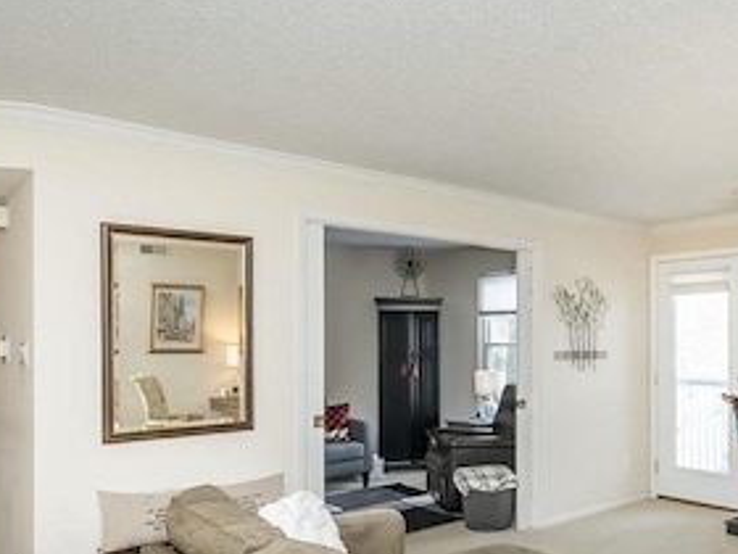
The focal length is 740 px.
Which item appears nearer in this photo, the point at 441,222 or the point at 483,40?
the point at 483,40

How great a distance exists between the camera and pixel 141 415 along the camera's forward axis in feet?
12.6

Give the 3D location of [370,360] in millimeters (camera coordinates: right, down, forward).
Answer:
(89, 934, 8413)

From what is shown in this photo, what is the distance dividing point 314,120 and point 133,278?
115 centimetres

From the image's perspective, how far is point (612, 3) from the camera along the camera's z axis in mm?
2161

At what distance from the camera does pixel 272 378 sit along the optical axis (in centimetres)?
420

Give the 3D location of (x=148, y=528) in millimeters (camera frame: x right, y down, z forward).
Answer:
(-952, 1163, 3653)

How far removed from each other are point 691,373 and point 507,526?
6.54 ft

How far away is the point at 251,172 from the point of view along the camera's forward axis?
423 centimetres

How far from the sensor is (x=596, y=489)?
5515mm

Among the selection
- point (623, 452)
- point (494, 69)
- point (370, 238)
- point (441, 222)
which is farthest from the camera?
point (370, 238)

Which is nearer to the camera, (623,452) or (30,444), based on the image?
(30,444)

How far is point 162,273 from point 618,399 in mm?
3611

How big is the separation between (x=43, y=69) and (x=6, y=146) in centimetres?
66

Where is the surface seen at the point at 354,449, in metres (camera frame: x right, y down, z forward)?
(-0.08, 1.60, 6.94)

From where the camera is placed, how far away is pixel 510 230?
5185 mm

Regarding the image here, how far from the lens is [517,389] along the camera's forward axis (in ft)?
17.6

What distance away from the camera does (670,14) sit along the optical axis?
7.17 feet

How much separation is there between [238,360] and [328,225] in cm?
93

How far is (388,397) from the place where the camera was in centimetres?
824

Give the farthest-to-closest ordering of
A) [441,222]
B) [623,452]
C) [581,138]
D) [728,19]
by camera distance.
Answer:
[623,452] → [441,222] → [581,138] → [728,19]

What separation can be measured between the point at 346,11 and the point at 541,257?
3.27m

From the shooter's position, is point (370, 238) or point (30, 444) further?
point (370, 238)
